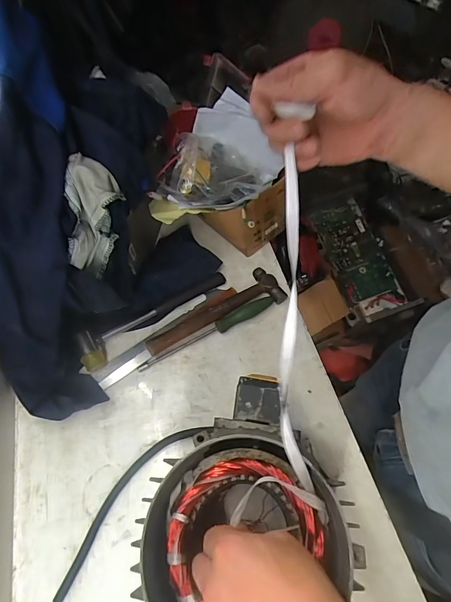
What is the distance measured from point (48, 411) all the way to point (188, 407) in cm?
19.8

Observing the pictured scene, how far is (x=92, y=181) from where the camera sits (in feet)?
1.31

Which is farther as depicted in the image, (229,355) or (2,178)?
(229,355)

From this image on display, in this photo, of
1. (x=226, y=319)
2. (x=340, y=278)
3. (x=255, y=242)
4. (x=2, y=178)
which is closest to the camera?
(x=2, y=178)

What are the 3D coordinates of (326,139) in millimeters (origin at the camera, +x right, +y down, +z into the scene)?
(81, -130, 287)

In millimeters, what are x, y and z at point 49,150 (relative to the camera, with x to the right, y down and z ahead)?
(-194, -165, 392)

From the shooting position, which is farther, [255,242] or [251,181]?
[255,242]

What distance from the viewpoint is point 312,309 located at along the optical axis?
1.01 metres

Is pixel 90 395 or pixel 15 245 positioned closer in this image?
pixel 15 245

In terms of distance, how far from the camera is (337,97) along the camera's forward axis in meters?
0.26

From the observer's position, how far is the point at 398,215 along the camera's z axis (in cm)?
154.3

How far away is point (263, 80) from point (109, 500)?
1.688ft

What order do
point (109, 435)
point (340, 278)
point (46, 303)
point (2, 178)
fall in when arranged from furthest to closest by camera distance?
point (340, 278)
point (109, 435)
point (46, 303)
point (2, 178)

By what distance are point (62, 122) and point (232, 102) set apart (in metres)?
0.25

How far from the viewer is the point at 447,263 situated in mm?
1335

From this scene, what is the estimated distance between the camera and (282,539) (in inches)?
10.41

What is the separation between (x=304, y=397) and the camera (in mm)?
534

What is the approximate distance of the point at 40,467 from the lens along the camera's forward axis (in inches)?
19.56

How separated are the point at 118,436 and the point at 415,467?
0.38 m

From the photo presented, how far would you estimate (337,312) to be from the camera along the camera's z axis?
1.04 m

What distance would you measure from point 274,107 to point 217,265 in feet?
1.23

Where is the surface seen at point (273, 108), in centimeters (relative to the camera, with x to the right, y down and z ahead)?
(3.7, -14.9, 27.6)

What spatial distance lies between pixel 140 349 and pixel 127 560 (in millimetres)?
279
